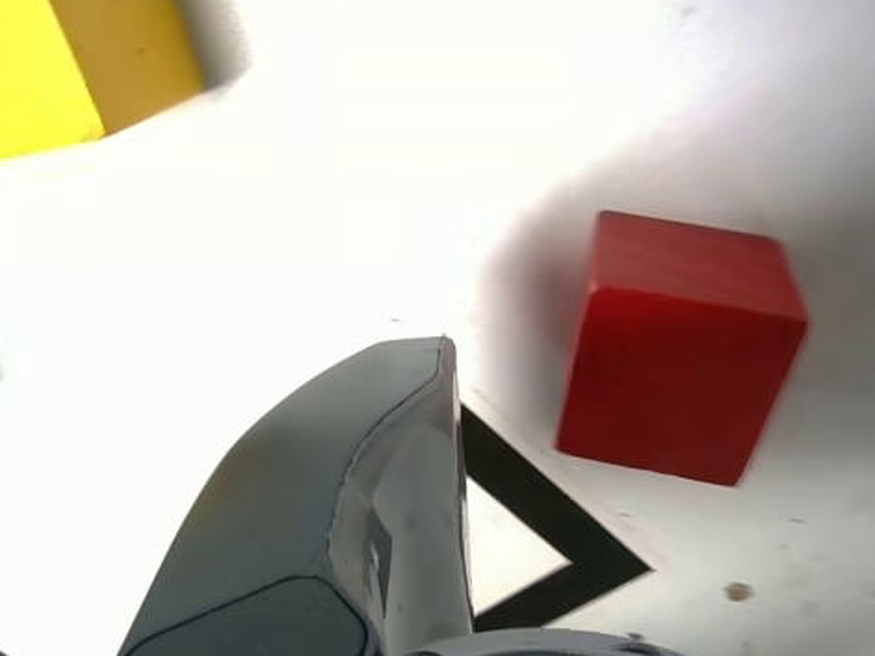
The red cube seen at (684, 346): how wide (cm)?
4.0 cm
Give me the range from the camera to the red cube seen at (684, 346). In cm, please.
13.5 cm
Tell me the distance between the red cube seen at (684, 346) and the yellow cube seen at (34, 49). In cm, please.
12.8 cm
